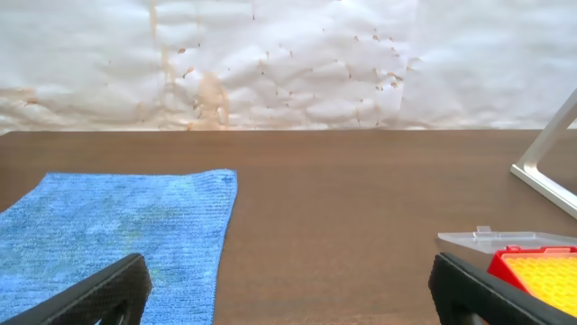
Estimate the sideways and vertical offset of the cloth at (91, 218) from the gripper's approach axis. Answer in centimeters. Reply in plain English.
Go 25.7cm to the left and 15.2cm down.
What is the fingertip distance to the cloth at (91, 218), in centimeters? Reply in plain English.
I estimate 36.6cm.
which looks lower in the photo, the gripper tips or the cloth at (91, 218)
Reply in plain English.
The gripper tips are lower in the photo.
